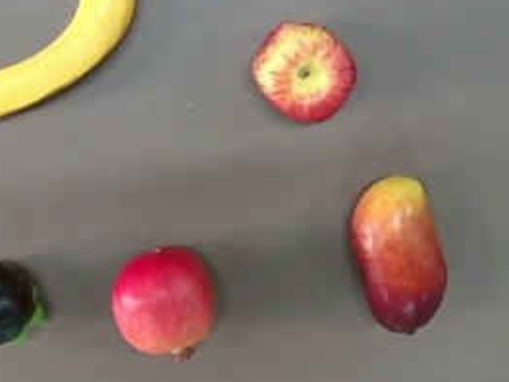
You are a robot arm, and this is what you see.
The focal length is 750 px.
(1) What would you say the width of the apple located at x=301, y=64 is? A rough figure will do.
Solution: ~70 millimetres.
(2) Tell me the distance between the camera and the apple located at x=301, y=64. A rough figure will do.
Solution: ~505 millimetres.
